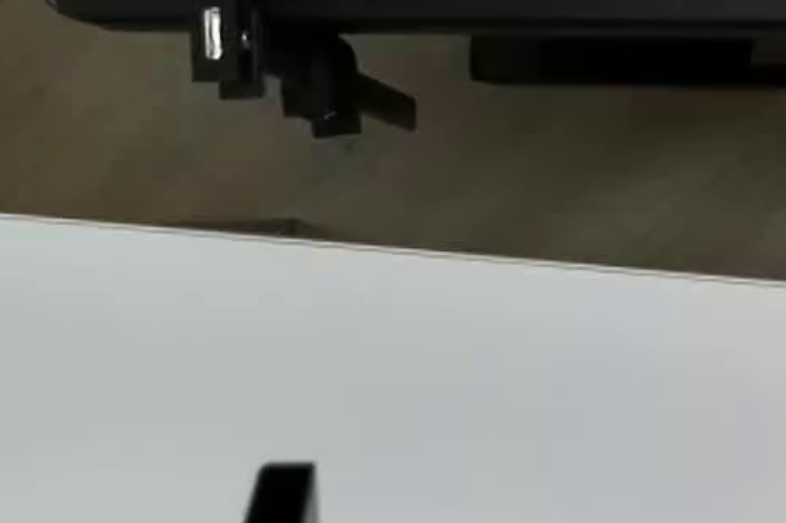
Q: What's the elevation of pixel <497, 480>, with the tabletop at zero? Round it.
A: Its height is 0 centimeters.
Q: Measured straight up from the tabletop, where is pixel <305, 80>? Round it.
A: Its height is 4 centimeters.
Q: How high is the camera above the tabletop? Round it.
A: It's 49 centimeters up.
